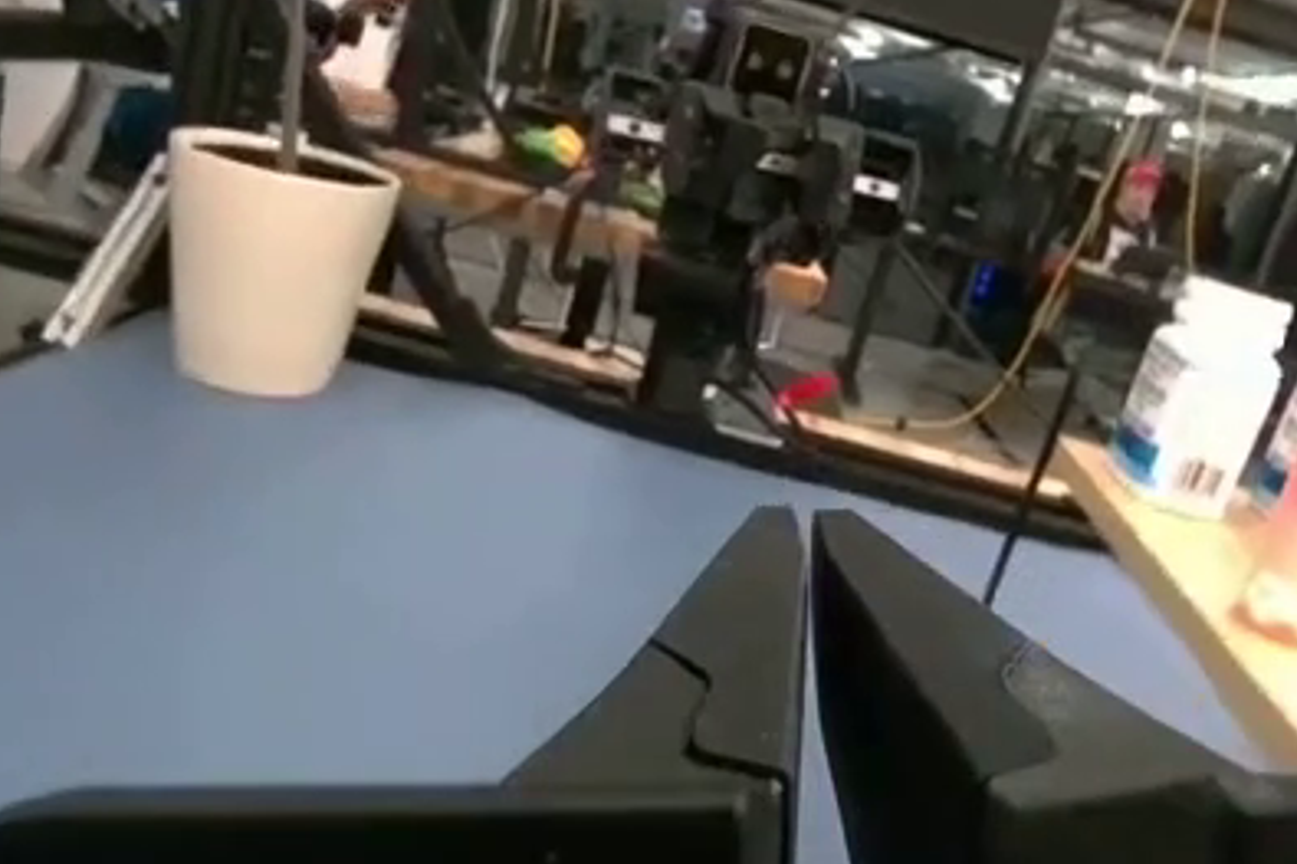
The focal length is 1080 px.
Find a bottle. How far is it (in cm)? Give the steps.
Pixel: (1203, 389)
Edges: (1142, 375), (1262, 419)
Apparent size = √((1262 - 1142)² + (419 - 375)²) = 128 px
Real size ≈ 4.4 cm
Depth = focal length × real size / apparent size = 1080 × 4.4 / 128 = 37.1 cm
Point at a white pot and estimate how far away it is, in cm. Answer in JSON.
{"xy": [277, 231], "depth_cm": 60.9}
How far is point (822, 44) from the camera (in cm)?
59.8
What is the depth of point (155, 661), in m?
0.386
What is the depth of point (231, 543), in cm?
47.8
